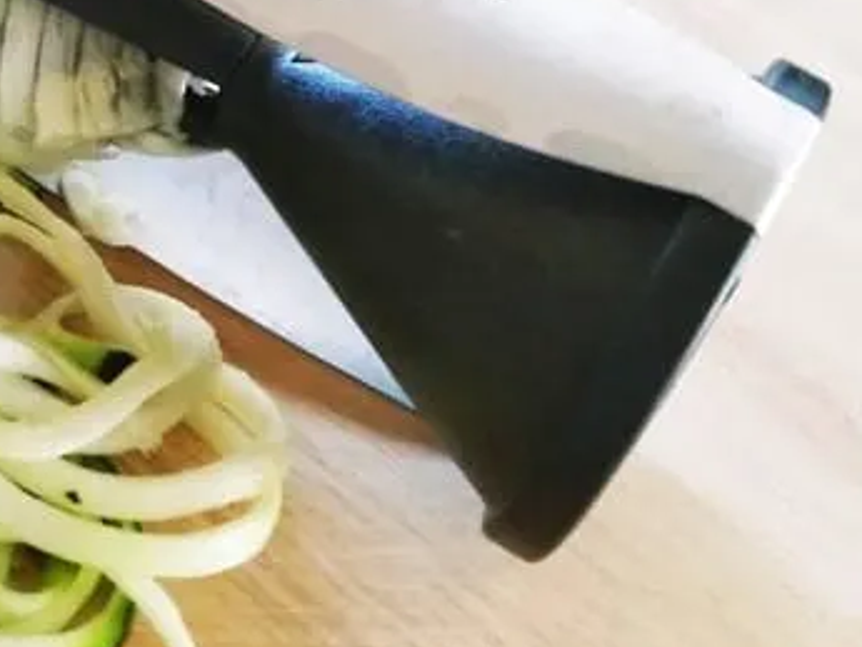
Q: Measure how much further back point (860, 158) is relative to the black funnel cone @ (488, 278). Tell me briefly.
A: Something like 0.087 m.
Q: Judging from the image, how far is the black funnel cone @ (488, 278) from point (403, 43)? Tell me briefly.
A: roughly 0.030 m
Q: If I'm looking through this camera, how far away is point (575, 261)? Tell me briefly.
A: 0.413 m.
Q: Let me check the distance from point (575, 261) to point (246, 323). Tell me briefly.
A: 0.071 m or so.
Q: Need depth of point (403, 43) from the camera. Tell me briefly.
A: About 0.421 m from the camera.
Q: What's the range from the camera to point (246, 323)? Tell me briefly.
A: It's 0.473 m away.
